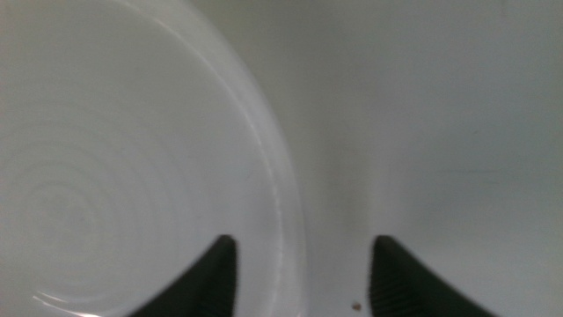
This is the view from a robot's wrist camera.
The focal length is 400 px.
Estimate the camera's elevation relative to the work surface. 12.7 centimeters.
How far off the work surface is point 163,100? 0.0 centimeters.
